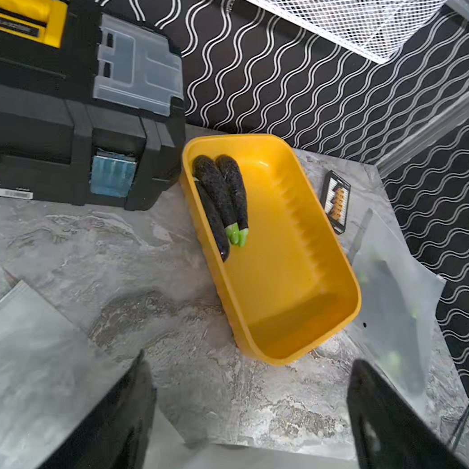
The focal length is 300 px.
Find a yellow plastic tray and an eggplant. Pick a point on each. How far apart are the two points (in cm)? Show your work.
Yellow plastic tray: at (284, 280), depth ≈ 54.5 cm
Eggplant: at (228, 165), depth ≈ 54.9 cm
Difference in the image plane ≈ 22.0 cm
Depth difference = 54.9 - 54.5 = 0.4 cm
Distance = √(difference in the image plane² + depth difference²) = √(22.0² + 0.4²) = 22.0 cm
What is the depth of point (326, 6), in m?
0.332
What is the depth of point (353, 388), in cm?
9.0
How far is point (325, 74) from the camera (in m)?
0.597
